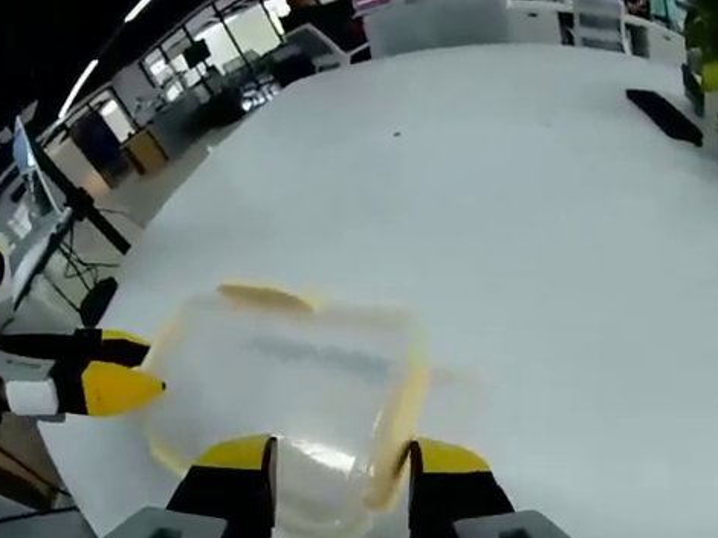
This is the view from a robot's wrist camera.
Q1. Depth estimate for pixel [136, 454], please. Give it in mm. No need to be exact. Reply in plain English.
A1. I'd estimate 213 mm.

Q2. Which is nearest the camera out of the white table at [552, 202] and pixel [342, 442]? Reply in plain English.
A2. The closer one is pixel [342, 442].

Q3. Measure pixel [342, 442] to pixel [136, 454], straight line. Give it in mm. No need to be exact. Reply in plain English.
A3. Around 215 mm, point to point.

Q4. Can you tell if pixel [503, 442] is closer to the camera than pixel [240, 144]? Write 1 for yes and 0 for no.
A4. 1

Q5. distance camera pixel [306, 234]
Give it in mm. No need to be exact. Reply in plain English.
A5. The depth is 334 mm.

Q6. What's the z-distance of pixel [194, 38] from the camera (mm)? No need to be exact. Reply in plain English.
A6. Its depth is about 4075 mm.

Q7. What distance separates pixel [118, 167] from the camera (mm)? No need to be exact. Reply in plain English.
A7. Around 4348 mm.

